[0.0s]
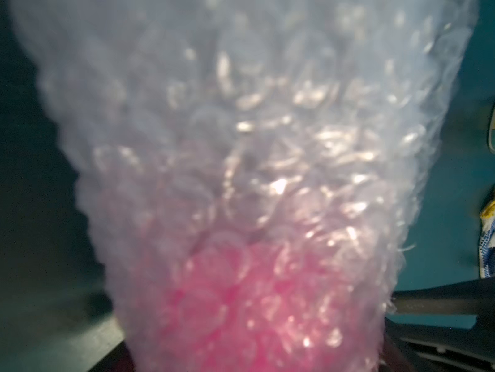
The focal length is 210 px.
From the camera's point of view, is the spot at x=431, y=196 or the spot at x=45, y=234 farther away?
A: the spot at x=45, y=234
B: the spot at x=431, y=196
B: the spot at x=431, y=196
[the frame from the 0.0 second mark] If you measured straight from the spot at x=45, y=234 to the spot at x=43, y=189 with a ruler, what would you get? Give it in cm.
1.7 centimeters.
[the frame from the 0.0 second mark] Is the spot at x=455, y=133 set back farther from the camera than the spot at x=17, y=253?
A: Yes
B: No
A: Yes
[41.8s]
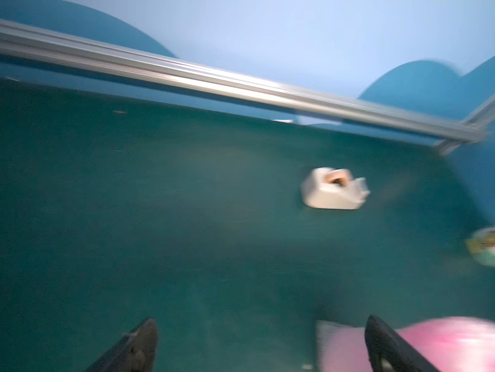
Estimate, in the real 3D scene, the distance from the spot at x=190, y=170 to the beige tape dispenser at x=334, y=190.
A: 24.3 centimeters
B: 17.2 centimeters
A: 24.3 centimeters
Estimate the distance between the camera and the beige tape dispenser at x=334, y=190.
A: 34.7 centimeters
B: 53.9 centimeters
A: 34.7 centimeters
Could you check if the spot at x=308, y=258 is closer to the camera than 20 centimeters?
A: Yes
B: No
B: No
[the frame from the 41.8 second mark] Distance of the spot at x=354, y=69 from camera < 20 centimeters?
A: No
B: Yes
A: No
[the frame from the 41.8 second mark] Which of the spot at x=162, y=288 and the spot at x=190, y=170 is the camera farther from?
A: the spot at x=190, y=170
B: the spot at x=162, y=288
A: the spot at x=190, y=170
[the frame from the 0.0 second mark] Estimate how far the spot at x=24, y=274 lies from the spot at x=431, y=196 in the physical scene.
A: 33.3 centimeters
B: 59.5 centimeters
A: 33.3 centimeters
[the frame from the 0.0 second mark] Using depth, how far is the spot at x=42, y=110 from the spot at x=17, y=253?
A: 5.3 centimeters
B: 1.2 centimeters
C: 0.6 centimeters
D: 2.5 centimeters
A: 5.3 centimeters
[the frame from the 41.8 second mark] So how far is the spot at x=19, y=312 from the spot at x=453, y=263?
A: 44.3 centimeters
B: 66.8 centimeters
B: 66.8 centimeters
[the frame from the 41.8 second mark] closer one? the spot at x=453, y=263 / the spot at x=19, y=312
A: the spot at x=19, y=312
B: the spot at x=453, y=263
A: the spot at x=19, y=312
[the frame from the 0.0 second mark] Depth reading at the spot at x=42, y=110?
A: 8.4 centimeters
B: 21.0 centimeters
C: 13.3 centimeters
A: 8.4 centimeters
